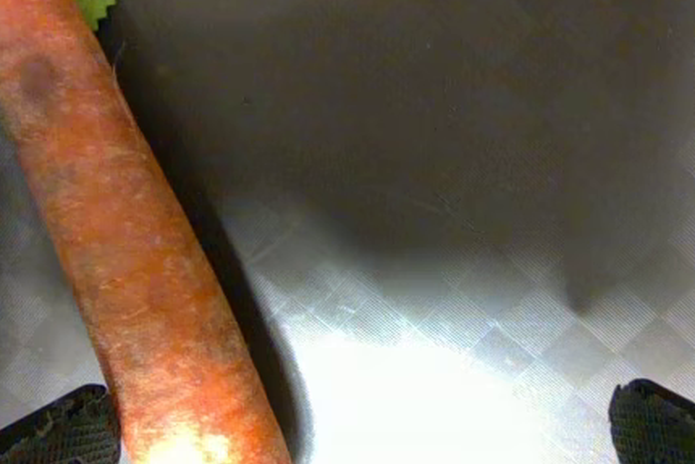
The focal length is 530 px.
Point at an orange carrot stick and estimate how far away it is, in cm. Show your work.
Pixel: (204, 442)
Edges: (58, 252), (178, 207)
Size in pixels = sqrt((178 - 58)^2 + (252 - 207)^2) = 128 px
Actual size ≈ 2.1 cm
Depth = focal length * actual size / size in pixels = 530 * 2.1 / 128 = 8.7 cm
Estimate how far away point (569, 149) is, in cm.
10.6
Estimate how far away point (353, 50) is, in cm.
10.3
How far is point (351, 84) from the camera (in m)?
0.104
